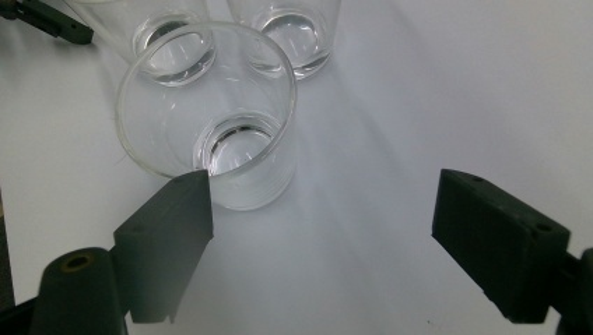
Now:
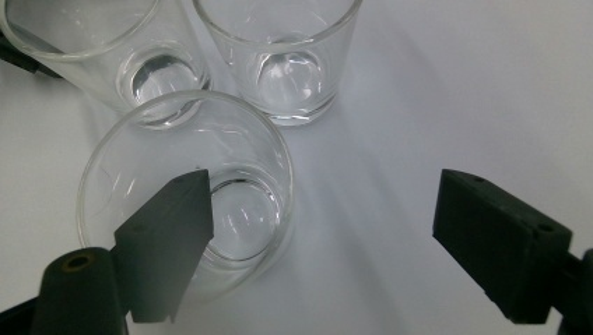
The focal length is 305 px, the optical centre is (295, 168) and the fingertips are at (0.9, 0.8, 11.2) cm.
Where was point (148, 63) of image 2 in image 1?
[162, 28]
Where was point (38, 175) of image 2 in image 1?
[61, 130]
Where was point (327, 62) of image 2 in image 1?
[322, 23]
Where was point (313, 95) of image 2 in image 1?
[310, 54]
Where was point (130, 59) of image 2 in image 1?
[146, 23]
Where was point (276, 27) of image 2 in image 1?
out of view
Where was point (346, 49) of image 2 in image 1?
[338, 10]
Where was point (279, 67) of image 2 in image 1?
[279, 30]
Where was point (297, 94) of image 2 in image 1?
[295, 53]
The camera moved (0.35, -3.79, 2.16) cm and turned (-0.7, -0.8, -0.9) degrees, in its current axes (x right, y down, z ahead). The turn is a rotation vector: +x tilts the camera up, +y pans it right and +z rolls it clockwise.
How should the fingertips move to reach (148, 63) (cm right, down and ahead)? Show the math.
Match in image 1: (162, 28)
Lens distortion: small
With the camera's turn undone = (162, 28) rotated by (0.7, 0.8, 0.9) degrees = (169, 22)
Disparity in y = 22 - 63 = -41 px
Pixels from centre = 22 - 168 = -146 px
Depth = (focal length · move down - pixels from centre · move ahead) / disparity = (305 · (-3.79) - (-146) · 2.16) / (-41) = (-1155.95 - (-315.36)) / (-41) = -840.59 / (-41) = 20.5 cm
Right of the camera = (x - centre x) · depth / focal length = (148 - 295) · 20.5 / 305 = -9.9 cm
Down from the camera = (y - centre y) · depth / focal length = (63 - 168) · 20.5 / 305 = -7.1 cm
Offset = (right, down, depth) - fingertips = (-9.9, -7.1, 20.5) - (0.9, 0.8, 11.2) = (-10.8, -7.9, 9.3) cm
Between the fingers? no
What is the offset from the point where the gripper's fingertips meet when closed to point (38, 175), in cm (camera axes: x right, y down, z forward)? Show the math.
Match in image 1: (61, 130)
Lens distortion: small
With the camera's turn undone = (61, 130) rotated by (0.7, 0.8, 0.9) degrees = (68, 123)
Disparity in y = 123 - 175 = -52 px
Pixels from centre = 123 - 168 = -45 px
Depth = (focal length · move down - pixels from centre · move ahead) / disparity = (305 · (-3.79) - (-45) · 2.16) / (-52) = (-1155.95 - (-97.2)) / (-52) = -1058.75 / (-52) = 20.4 cm
Right of the camera ≈ -17.4 cm
Down from the camera ≈ 0.5 cm
Offset = (right, down, depth) - fingertips = (-17.4, 0.5, 20.4) - (0.9, 0.8, 11.2) = (-18.3, -0.3, 9.2) cm
Between the fingers? no
